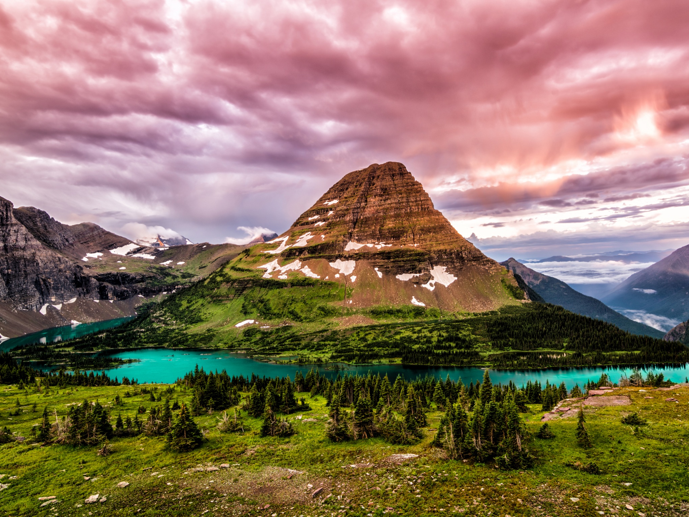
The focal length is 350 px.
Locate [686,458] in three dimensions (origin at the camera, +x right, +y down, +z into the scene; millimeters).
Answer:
(29611, 17518, 27800)

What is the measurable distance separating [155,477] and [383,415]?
1262 inches

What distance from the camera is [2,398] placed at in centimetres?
7808

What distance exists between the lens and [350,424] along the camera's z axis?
4732 cm

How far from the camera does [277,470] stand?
117 ft

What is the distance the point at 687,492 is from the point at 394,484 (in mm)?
21115

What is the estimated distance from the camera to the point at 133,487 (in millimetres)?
32734

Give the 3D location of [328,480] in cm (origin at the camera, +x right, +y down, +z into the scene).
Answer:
(-123, 2033, 3197)

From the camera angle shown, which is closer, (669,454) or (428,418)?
(669,454)

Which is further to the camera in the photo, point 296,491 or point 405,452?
point 405,452

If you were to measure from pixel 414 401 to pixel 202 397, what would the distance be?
4252 centimetres

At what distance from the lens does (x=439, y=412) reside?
75917 millimetres

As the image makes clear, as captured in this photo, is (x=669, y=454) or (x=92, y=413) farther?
(x=92, y=413)

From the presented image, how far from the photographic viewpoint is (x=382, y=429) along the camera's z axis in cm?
4780

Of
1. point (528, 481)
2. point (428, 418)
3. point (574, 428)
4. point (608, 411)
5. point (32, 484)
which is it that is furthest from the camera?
point (428, 418)

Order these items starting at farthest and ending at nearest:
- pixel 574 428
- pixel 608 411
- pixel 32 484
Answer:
pixel 608 411 → pixel 574 428 → pixel 32 484

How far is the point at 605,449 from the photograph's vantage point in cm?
3302

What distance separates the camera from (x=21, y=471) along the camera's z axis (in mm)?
37271

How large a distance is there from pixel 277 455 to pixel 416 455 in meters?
16.0

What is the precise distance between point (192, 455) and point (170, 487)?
408 inches

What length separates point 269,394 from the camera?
62.8 metres

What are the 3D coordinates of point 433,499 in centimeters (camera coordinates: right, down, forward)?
(687, 1832, 2585)

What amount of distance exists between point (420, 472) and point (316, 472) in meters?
10.2
